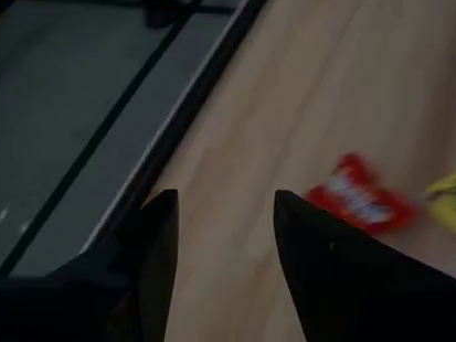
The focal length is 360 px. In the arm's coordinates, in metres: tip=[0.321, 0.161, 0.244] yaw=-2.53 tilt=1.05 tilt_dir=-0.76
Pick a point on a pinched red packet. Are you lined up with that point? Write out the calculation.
Pinched red packet: pixel (351, 196)
Spot straight below the gripper: below the picture
Gap right in the picture ≈ 0.062 m
Gap up in the picture ≈ 0.114 m
Picture right, in the arm's axes = (cos(yaw), sin(yaw)) = (cos(-2.53), sin(-2.53)) = (-0.819, -0.574)
Picture up, in the arm's axes = (-sin(yaw), cos(yaw)) = (0.574, -0.819)
Move = gap right × picture right + gap up × picture up = 0.062 × (-0.819, -0.574) + 0.114 × (0.574, -0.819) = (0.015, -0.129) m
New position = tip + move = (0.321, 0.161) + (0.015, -0.129) = (0.336, 0.032) m
Length of the move = √(0.015² + (-0.129)²) = 0.130 m
Lined up (within 0.02 m)? 0.130 ≥ 0.02, so no
